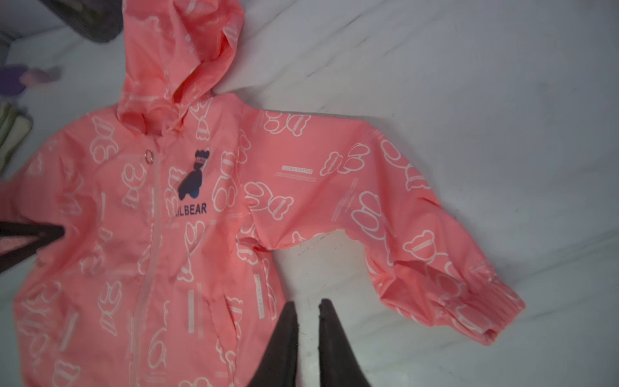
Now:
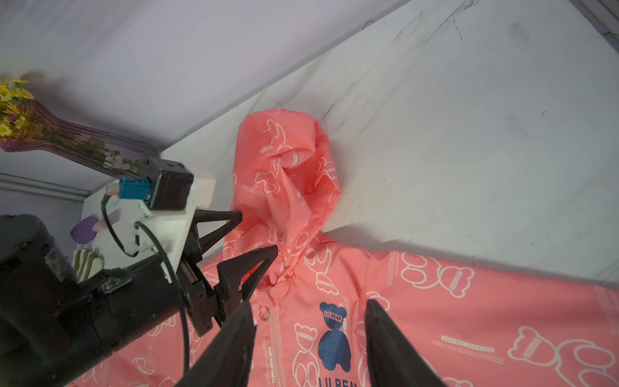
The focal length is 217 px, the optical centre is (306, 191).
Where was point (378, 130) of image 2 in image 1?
[402, 52]
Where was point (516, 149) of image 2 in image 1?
[542, 108]
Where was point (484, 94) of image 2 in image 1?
[529, 40]
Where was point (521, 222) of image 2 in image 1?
[521, 182]
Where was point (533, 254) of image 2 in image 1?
[521, 214]
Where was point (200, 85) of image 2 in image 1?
out of view
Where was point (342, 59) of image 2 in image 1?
out of view
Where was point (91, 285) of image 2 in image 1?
moved
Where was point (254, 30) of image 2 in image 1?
out of view
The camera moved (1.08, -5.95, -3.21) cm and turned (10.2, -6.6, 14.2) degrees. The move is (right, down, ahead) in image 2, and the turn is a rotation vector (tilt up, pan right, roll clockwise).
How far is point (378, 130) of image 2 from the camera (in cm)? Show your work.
In image 1: (402, 52)
Lens distortion: small, but non-square pixels can throw off triangulation
Depth by eye ≈ 32.4 cm
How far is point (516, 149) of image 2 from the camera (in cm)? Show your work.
In image 1: (542, 108)
Lens distortion: small
Corrected for the turn = (542, 108) rotated by (-10.2, 6.6, -14.2) degrees = (555, 81)
Parallax in y = 81 - 149 = -68 px
Pixels from centre = 81 - 191 = -110 px
Depth = (focal length · move down - pixels from centre · move ahead) / parallax = (217 · (-5.95) - (-110) · (-3.21)) / (-68) = (-1291.15 - 353.1) / (-68) = -1644.25 / (-68) = 24.2 cm
